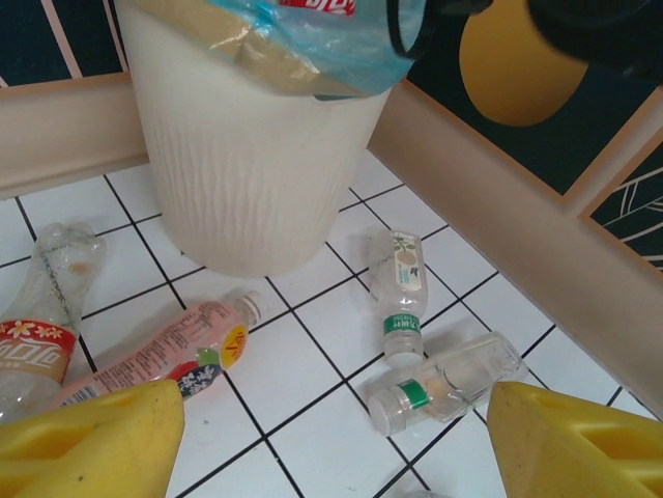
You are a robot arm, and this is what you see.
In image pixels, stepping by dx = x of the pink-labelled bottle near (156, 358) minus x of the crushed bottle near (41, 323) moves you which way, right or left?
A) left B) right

B

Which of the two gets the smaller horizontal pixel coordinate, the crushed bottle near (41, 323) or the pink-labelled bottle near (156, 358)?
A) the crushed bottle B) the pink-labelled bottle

A

